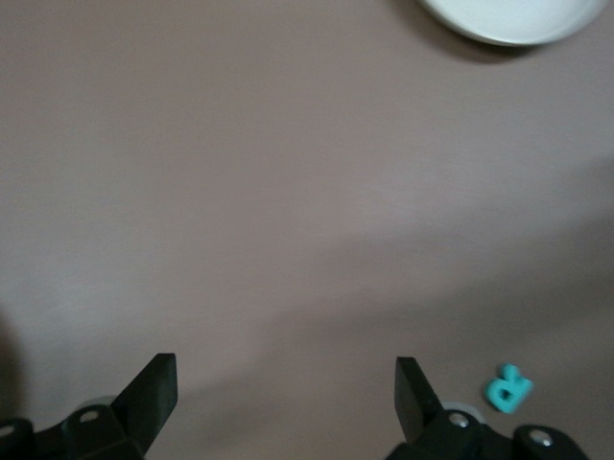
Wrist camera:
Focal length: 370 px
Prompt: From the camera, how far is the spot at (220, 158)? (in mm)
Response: About 298 mm.

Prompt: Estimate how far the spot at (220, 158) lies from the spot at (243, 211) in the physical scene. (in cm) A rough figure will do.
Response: About 5 cm.

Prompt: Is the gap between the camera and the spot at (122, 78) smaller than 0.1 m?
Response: No.

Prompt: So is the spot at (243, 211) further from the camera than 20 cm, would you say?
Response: Yes.

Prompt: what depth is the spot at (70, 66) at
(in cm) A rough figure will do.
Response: About 29 cm.

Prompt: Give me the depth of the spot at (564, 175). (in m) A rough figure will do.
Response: About 0.33 m.

